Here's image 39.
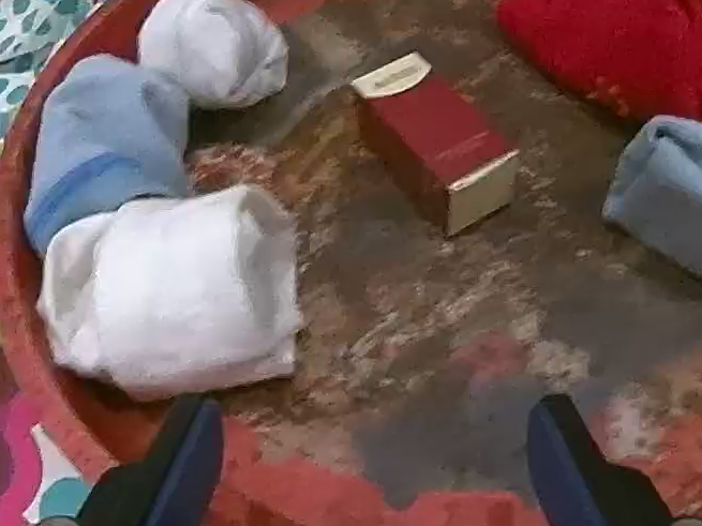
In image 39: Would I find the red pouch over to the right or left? right
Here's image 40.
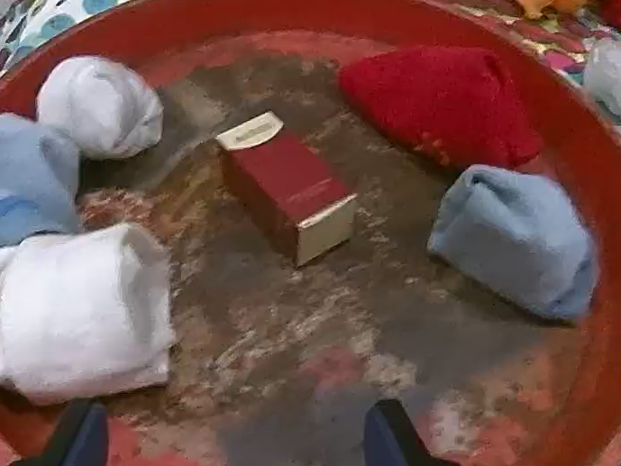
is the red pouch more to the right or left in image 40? right
